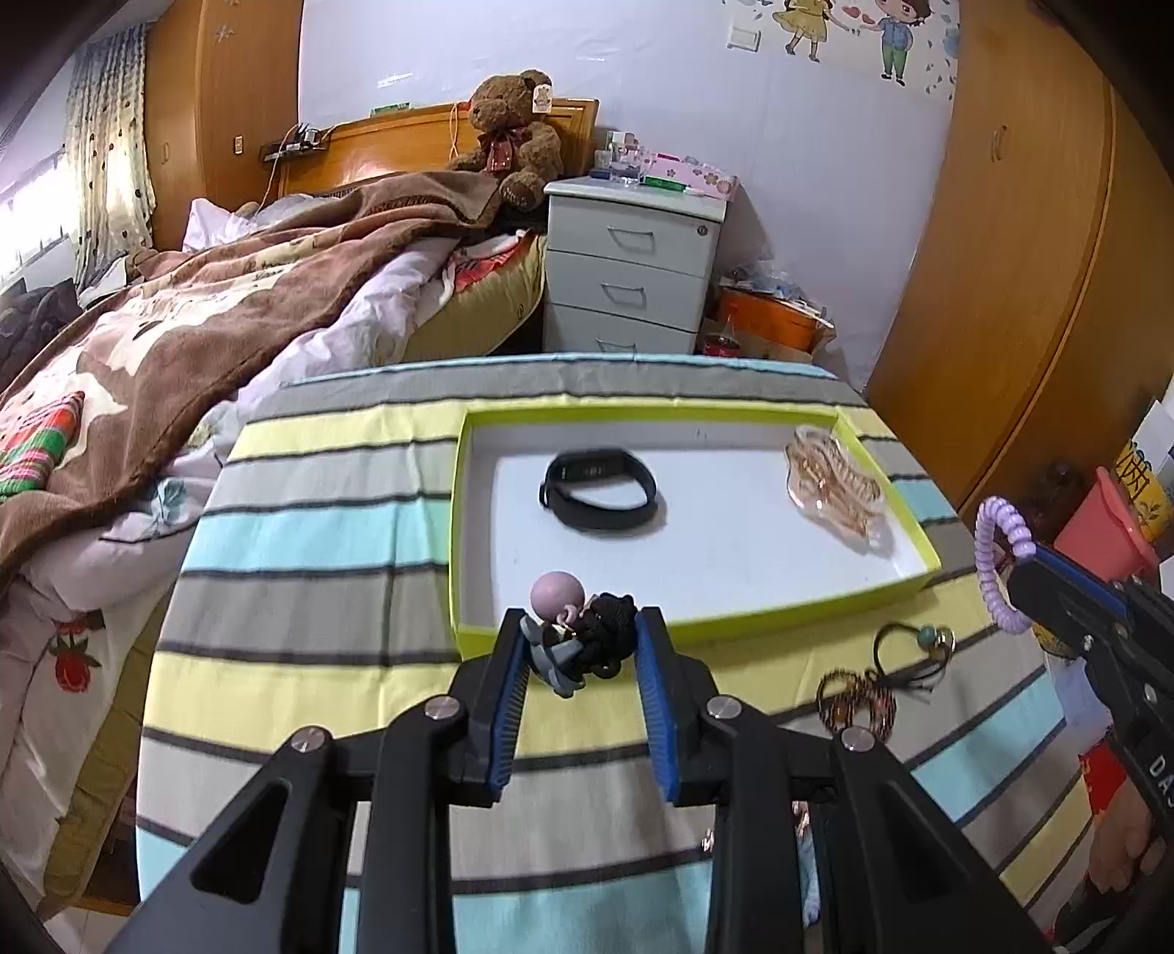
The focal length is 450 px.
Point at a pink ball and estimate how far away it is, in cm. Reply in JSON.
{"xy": [559, 592], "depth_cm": 12.1}
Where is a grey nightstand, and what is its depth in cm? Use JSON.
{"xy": [631, 256], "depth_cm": 89.7}
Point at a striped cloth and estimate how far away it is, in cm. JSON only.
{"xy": [308, 544], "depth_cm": 22.5}
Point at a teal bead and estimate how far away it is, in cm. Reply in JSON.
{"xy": [928, 638], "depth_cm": 20.2}
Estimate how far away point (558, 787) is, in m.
0.157
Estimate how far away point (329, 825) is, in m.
0.051
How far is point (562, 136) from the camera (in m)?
1.005
